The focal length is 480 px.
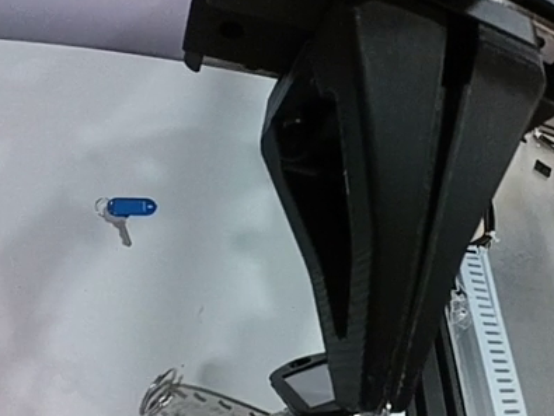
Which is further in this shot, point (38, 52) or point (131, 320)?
point (38, 52)

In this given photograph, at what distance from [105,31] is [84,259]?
43.2cm

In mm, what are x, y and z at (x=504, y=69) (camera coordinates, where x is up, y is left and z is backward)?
(28, -44, -84)

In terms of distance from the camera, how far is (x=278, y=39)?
0.379 feet

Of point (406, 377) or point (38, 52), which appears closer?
point (406, 377)

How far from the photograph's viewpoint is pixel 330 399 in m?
0.107

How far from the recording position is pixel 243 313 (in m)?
0.408

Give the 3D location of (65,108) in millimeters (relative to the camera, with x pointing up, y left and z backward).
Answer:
(124, 263, -552)

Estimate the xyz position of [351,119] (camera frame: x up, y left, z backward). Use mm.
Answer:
(16, -13, -84)

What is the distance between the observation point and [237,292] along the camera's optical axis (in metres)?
0.421

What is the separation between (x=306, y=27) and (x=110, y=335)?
1.095 feet

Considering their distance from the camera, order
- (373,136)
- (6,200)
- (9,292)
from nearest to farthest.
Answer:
(373,136)
(9,292)
(6,200)

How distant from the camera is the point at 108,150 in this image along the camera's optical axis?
51.4cm

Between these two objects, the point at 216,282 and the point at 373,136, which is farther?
the point at 216,282

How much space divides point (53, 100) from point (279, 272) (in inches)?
14.41

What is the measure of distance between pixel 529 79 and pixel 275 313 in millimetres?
353

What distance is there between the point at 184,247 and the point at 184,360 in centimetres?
11.5

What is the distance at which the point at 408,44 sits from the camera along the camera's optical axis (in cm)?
8.1

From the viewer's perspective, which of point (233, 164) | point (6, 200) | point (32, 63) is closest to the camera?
point (6, 200)

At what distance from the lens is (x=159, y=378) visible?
1.146 ft

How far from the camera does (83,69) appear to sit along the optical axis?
2.033 ft

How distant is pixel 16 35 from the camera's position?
68.5cm

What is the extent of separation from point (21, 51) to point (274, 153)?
0.671 metres
